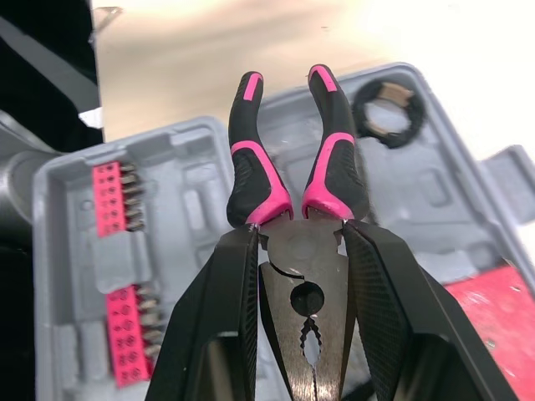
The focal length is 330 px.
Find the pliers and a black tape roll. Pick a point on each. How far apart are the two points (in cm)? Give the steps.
Pliers: at (303, 279), depth ≈ 8.8 cm
Black tape roll: at (404, 98), depth ≈ 20.9 cm
Gap across the image ≈ 11.6 cm
Depth gap = 20.9 - 8.8 = 12.1 cm
Total distance = √(gap across the image² + depth gap²) = √(11.6² + 12.1²) = 16.8 cm
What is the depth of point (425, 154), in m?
0.197
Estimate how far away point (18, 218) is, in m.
0.257
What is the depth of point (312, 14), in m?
0.263
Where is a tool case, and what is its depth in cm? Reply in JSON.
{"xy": [457, 208], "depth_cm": 18.4}
